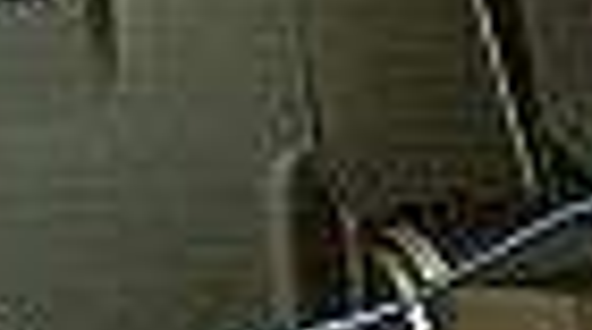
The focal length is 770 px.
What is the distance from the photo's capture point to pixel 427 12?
0.601m

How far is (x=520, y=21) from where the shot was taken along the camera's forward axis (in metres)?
0.589

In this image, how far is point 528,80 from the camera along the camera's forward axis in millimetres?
585

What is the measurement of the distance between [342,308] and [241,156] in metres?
0.111

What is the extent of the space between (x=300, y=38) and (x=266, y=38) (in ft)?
0.077

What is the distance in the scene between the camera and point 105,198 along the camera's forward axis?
0.458m

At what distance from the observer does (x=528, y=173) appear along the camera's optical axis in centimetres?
58.5

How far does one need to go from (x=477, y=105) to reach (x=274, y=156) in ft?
0.630

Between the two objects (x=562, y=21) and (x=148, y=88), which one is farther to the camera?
(x=562, y=21)

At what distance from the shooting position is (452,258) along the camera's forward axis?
1.404 ft

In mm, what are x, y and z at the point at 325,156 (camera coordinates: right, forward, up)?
(21, 531, 7)

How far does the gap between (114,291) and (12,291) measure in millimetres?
53

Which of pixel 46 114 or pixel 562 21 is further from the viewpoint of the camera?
pixel 562 21

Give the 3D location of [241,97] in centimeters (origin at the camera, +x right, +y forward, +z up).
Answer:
(-3.5, 49.1, 4.4)

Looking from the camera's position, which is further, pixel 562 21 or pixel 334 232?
pixel 562 21

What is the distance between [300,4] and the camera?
0.560 metres

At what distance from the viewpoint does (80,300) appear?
0.445 meters

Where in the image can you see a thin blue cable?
(537,232)
